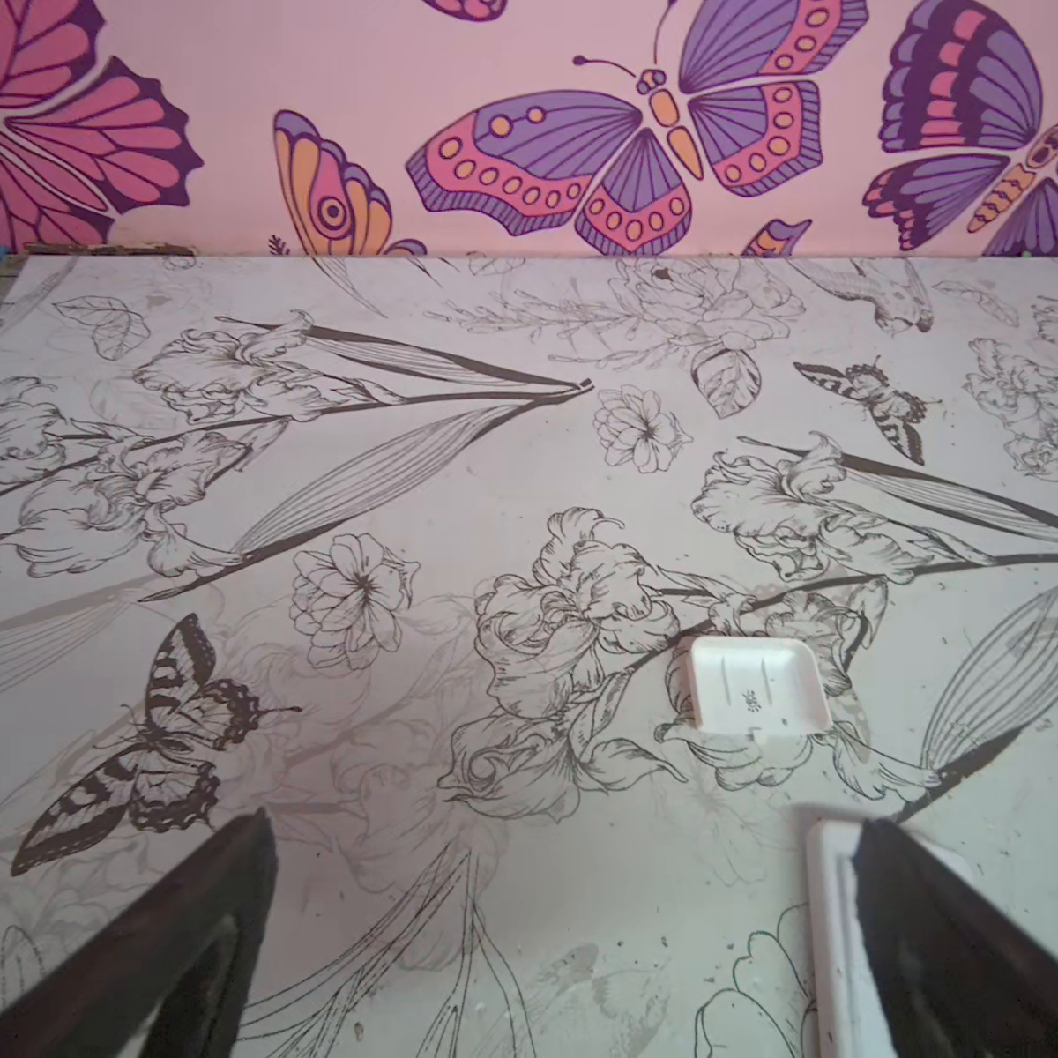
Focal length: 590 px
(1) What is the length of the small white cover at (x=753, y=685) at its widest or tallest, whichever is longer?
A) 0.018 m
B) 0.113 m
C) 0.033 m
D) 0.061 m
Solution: D) 0.061 m
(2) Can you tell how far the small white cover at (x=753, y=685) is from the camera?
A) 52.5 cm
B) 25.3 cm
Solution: B) 25.3 cm
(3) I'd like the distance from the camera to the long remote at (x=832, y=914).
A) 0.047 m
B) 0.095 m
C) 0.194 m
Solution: C) 0.194 m
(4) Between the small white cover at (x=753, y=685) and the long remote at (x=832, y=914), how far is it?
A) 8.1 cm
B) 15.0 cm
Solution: A) 8.1 cm
